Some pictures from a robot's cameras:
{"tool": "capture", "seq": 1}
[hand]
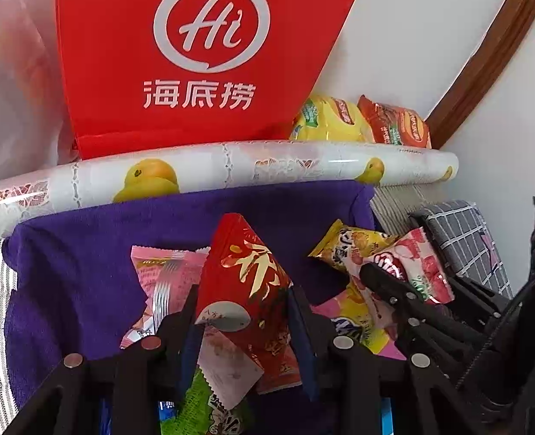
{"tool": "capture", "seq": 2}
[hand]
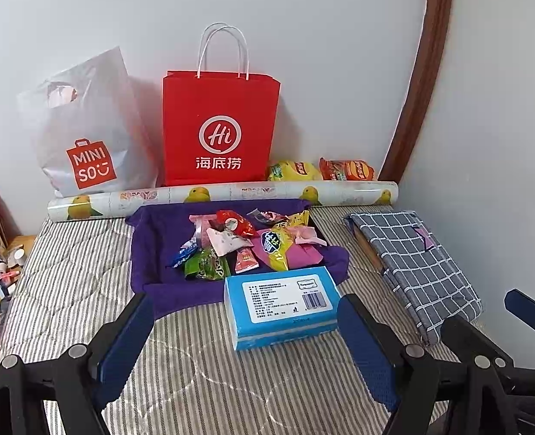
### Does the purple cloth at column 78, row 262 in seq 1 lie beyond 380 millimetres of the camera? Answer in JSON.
{"answer": false}

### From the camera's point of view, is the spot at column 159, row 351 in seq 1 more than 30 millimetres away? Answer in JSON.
{"answer": true}

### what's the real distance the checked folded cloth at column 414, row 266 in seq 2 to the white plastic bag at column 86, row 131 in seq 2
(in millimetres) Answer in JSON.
{"answer_mm": 685}

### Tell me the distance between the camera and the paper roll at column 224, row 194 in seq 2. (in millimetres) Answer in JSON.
{"answer_mm": 526}

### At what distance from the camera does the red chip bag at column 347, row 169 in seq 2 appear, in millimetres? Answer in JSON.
{"answer_mm": 720}

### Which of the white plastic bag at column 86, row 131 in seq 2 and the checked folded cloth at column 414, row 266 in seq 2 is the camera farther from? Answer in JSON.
{"answer": "checked folded cloth"}

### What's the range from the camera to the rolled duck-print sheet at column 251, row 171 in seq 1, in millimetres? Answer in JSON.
{"answer_mm": 220}

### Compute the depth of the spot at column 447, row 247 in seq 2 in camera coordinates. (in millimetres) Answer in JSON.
{"answer_mm": 643}

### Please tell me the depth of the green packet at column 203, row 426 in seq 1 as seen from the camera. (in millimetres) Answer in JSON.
{"answer_mm": 103}

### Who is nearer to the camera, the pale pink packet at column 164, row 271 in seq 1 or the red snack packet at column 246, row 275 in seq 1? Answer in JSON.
{"answer": "red snack packet"}

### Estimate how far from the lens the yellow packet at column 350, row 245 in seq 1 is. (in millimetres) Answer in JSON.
{"answer_mm": 230}

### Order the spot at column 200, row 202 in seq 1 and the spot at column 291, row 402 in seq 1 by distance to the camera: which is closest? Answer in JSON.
{"answer": "spot at column 291, row 402 in seq 1"}

